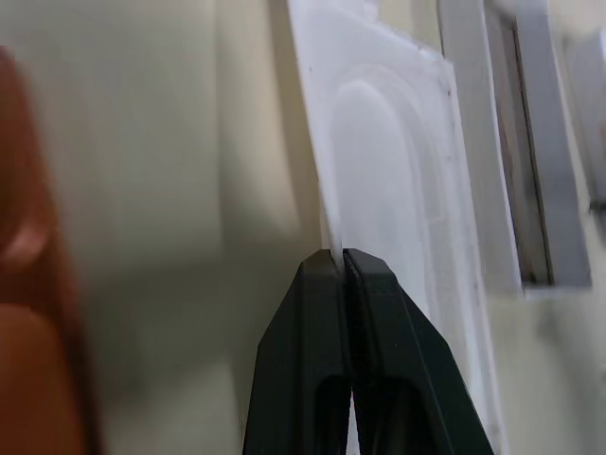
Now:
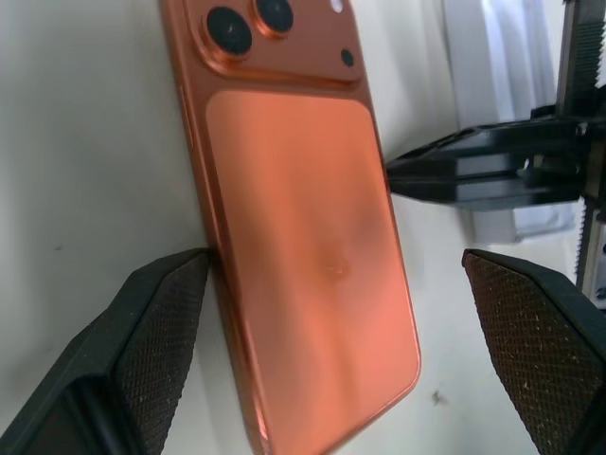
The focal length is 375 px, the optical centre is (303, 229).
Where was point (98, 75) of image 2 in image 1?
out of view
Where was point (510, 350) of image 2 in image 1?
on the gripper
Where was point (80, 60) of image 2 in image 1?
out of view
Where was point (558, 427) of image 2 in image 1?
on the gripper
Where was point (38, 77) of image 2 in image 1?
out of view
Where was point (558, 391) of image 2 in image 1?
on the gripper
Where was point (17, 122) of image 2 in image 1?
out of view
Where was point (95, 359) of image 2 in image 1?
on the gripper
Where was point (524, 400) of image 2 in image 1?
on the gripper
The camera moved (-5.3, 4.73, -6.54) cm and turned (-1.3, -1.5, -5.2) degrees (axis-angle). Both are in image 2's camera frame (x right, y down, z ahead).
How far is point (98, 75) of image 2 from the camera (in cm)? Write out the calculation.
Same point in image 1: out of view, so can't triangulate
Depth ~ 8.9 cm
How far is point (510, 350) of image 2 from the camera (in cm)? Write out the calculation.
Same point in image 1: it moves with the camera, so can't triangulate
Depth ~ 7.9 cm
